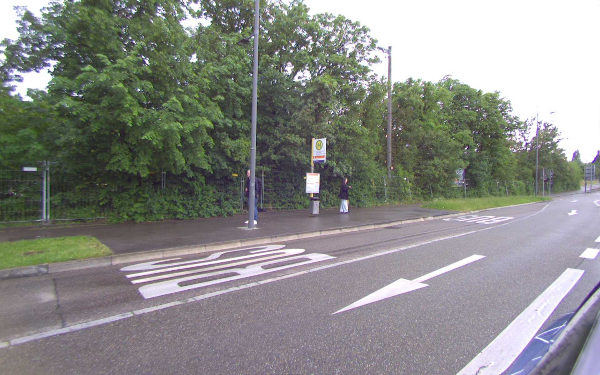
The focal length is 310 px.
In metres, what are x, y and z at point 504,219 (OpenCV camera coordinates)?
(10.00, 1.63, 14.86)

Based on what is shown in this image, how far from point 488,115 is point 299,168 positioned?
91.4ft

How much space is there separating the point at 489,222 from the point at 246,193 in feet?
35.0

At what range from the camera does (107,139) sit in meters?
10.1

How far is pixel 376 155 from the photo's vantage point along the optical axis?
2515 cm

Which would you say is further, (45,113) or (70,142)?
(45,113)

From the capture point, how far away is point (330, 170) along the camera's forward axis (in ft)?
60.4

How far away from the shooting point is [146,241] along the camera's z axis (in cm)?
763

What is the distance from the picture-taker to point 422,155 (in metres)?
25.7

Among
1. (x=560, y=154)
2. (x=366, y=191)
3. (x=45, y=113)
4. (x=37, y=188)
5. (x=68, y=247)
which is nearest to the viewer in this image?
(x=68, y=247)

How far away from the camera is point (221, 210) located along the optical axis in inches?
518

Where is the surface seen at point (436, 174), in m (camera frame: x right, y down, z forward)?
(12.13, -0.82, 26.82)

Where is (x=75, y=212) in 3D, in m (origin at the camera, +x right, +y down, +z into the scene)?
(-7.31, 0.91, 10.27)

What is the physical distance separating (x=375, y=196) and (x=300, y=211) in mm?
8427

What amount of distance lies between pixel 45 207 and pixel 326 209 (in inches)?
482

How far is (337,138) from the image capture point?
59.0 feet

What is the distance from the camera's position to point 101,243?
23.3 ft

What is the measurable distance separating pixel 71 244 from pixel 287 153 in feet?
30.2

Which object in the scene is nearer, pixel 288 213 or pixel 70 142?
pixel 70 142

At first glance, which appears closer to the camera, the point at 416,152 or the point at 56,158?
the point at 56,158

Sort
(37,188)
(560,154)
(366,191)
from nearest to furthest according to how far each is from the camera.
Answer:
(37,188), (366,191), (560,154)

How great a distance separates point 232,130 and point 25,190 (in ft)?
25.6

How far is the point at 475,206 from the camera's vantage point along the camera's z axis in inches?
769
